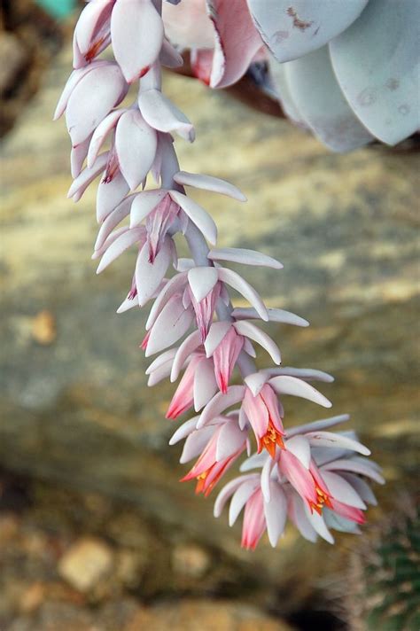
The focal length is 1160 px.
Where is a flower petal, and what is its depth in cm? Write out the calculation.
Pixel: (244, 257)
Endpoints: (209, 252), (281, 263)
Size in the image = sqrt((281 - 209)**2 + (263 - 252)**2) = 73 px
Physical size ~ 1.6 cm
Distance = focal length * physical size / size in the image = 1160 * 1.6 / 73 = 25.4 cm
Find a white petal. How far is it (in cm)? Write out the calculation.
Pixel: (93, 100)
Endpoints: (70, 136), (117, 65)
Size in the image = sqrt((117 - 70)**2 + (136 - 65)**2) = 85 px
Physical size ~ 1.8 cm
Distance = focal length * physical size / size in the image = 1160 * 1.8 / 85 = 24.6 cm
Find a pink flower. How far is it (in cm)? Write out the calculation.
Pixel: (216, 454)
Endpoints: (196, 492), (237, 421)
Size in the image = sqrt((237 - 196)**2 + (492 - 421)**2) = 82 px
Physical size ~ 2.0 cm
Distance = focal length * physical size / size in the image = 1160 * 2.0 / 82 = 28.3 cm
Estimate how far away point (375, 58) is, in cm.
29.5
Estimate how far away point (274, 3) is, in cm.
25.6
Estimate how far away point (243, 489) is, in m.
0.303
